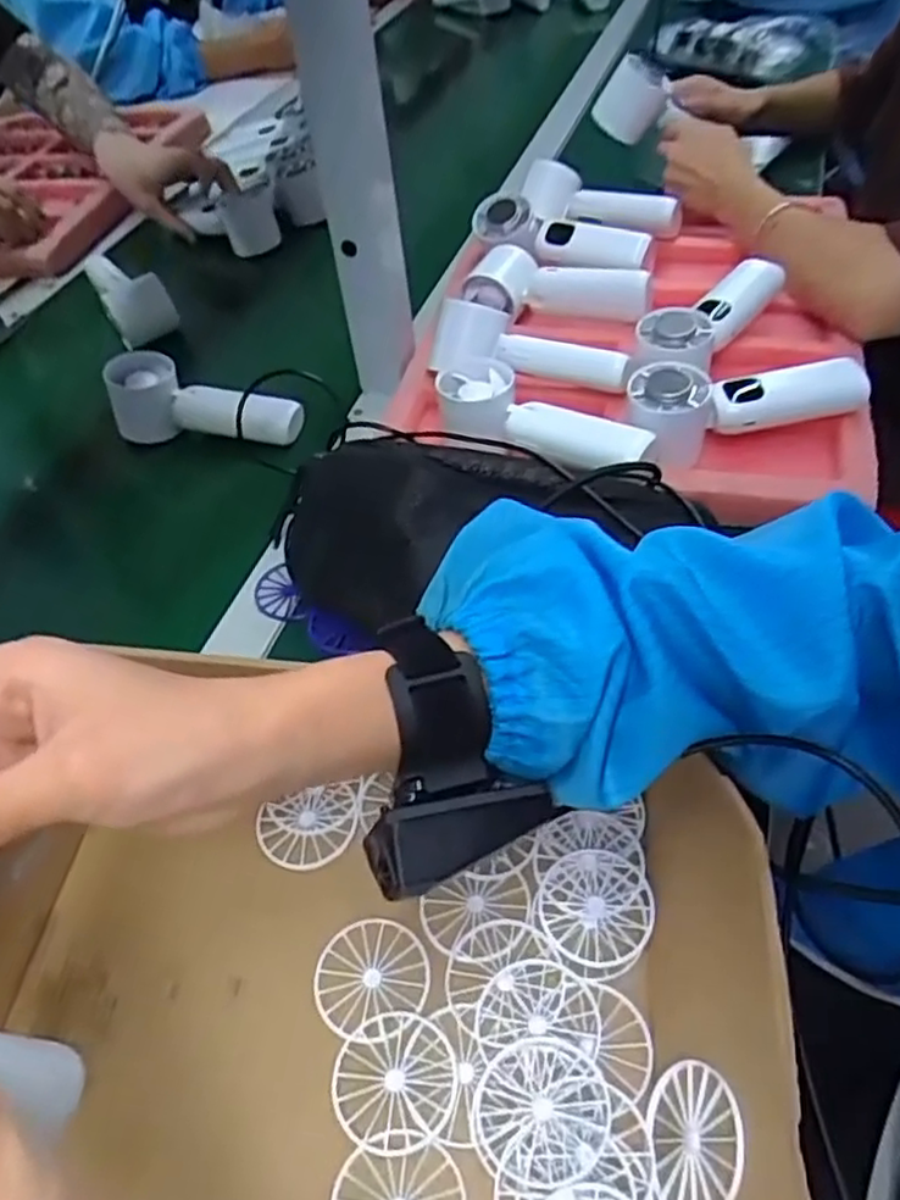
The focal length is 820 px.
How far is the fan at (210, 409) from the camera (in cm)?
64.8
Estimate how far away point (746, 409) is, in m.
0.530
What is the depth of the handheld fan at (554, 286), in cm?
68.3
